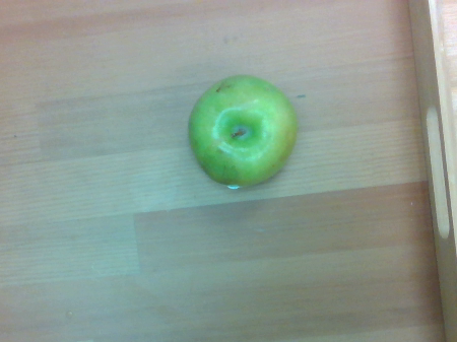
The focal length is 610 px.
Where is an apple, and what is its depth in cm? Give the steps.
Pixel: (244, 124)
Edges: (204, 169), (280, 92)
Size in the image = sqrt((280 - 204)**2 + (169 - 92)**2) = 108 px
True size ~ 6.5 cm
Distance from the camera = focal length * true size / size in the image = 610 * 6.5 / 108 = 36.7 cm
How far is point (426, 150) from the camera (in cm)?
39.9
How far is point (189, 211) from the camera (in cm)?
40.6
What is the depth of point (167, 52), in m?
0.410
